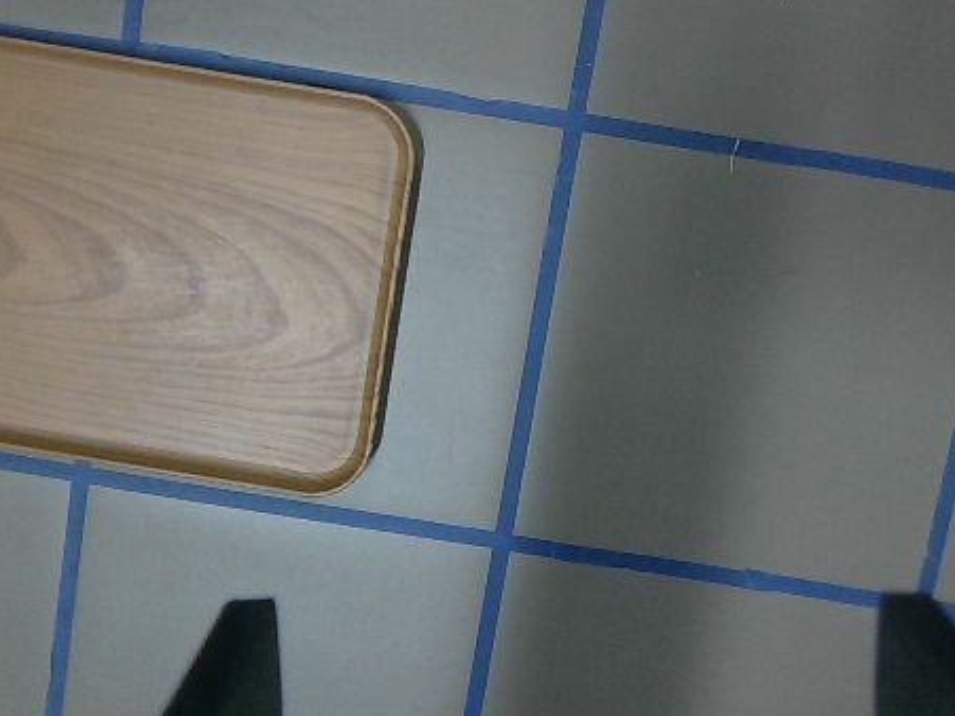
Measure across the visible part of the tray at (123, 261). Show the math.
Real size ≈ 22.3 cm
Edges: (78, 457), (140, 61)
Apparent size = √((140 - 78)² + (457 - 61)²) = 401 px
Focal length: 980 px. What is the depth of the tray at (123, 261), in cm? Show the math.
Distance = focal length · real size / apparent size = 980 · 22.3 / 401 = 54.5 cm
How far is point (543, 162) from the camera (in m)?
0.53
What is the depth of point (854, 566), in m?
0.56
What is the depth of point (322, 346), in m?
0.54
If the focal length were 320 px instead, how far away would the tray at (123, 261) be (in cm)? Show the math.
Distance = focal length · real size / apparent size = 320 · 22.3 / 401 = 17.8 cm
